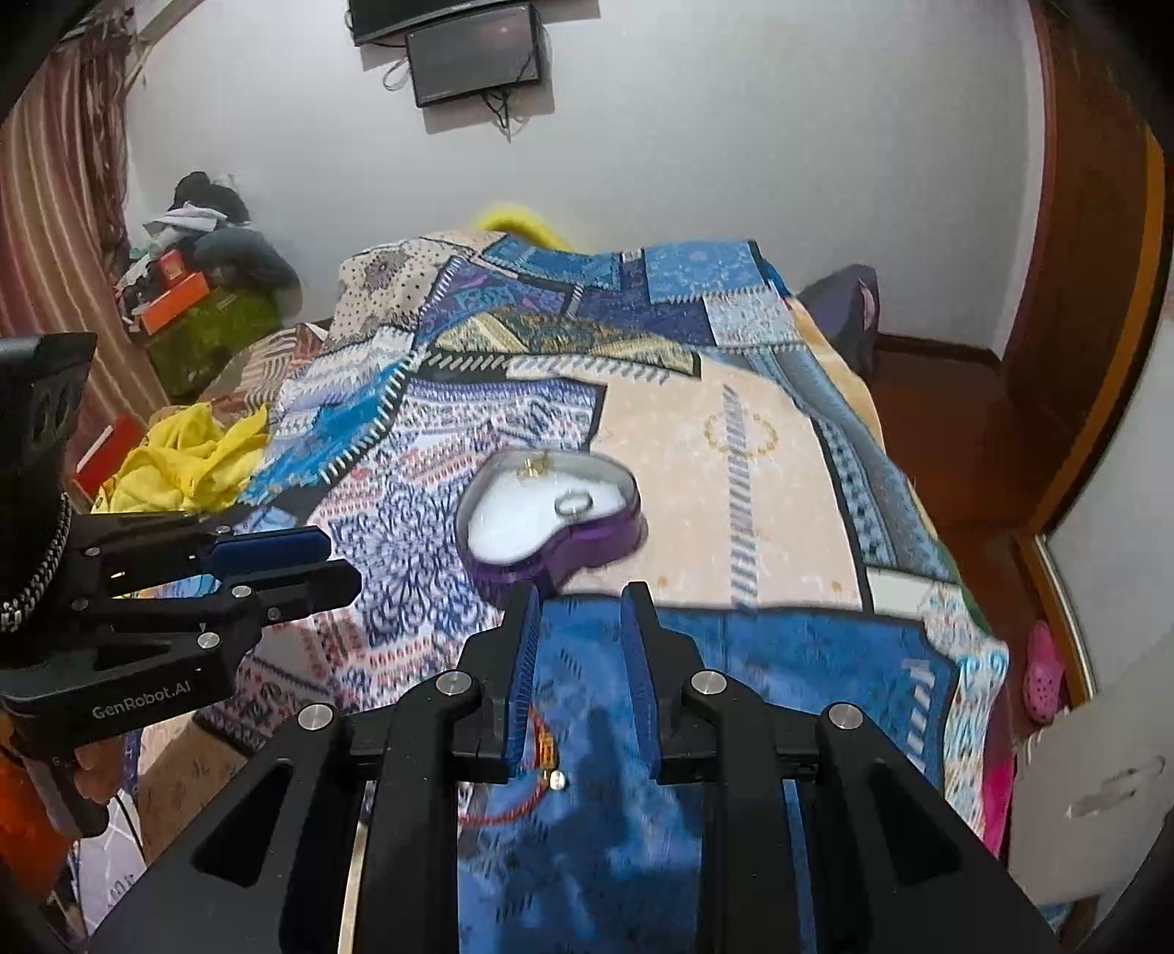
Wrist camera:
I'm curious how wide the purple heart-shaped box is.
Options: 9.5 centimetres | 16.6 centimetres | 5.5 centimetres
9.5 centimetres
Check which of the yellow garment at <189, 465> and the patchwork bedspread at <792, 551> is farther from the camera.
Options: the yellow garment | the patchwork bedspread
the yellow garment
